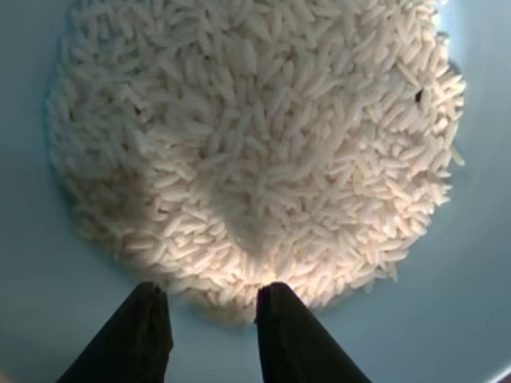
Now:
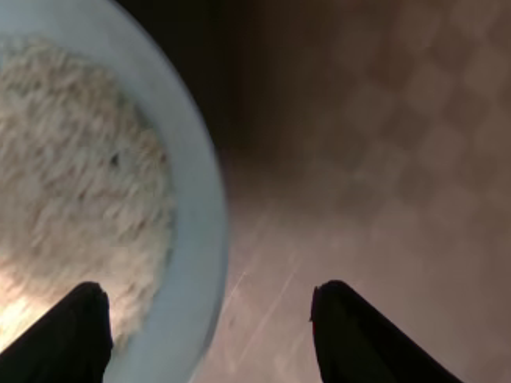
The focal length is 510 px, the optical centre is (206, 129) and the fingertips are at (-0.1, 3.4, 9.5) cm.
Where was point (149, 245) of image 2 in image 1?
[425, 197]
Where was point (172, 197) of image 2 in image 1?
[452, 152]
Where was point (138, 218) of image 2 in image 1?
[424, 165]
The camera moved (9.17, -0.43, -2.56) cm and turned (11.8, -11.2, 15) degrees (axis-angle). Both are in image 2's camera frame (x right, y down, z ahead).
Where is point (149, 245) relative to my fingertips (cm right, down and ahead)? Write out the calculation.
Same point in image 1: (425, 197)
Lens distortion: small
Without the rotation = (425, 197) rotated by (-11.8, 11.2, -15) degrees = (595, 238)
Shift in x = 595 − 149 = 446 px
Pixels from centre = 595 − 206 = 389 px
Depth = (focal length × move right − pixels from centre × move ahead) / shift = (510 × 9.17 − 389 × (-2.56)) / 446 = (4676.7 − (-995.84)) / 446 = 5672.54 / 446 = 12.7 cm
Right of the camera = (x − centre x) × depth / focal length = (149 − 206) × 12.7 / 510 = -1.4 cm
Down from the camera = (y − centre y) × depth / focal length = (245 − 129) × 12.7 / 510 = 2.9 cm
Offset = (right, down, depth) − fingertips = (-1.4, 2.9, 12.7) − (-0.1, 3.4, 9.5) = (-1.3, -0.5, 3.2) cm
Would closing now pinch that exact spot? no
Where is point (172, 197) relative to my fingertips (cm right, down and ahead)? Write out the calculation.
Same point in image 1: (452, 152)
Lens distortion: small
Without the rotation = (452, 152) rotated by (-11.8, 11.2, -15) degrees = (607, 179)
Shift in x = 607 − 172 = 435 px
Pixels from centre = 607 − 206 = 401 px
Depth = (focal length × move right − pixels from centre × move ahead) / shift = (510 × 9.17 − 401 × (-2.56)) / 435 = (4676.7 − (-1026.56)) / 435 = 5703.26 / 435 = 13.1 cm
Right of the camera = (x − centre x) × depth / focal length = (172 − 206) × 13.1 / 510 = -0.9 cm
Down from the camera = (y − centre y) × depth / focal length = (197 − 129) × 13.1 / 510 = 1.7 cm
Offset = (right, down, depth) − fingertips = (-0.9, 1.7, 13.1) − (-0.1, 3.4, 9.5) = (-0.8, -1.7, 3.6) cm
Would closing now pinch that exact spot? no
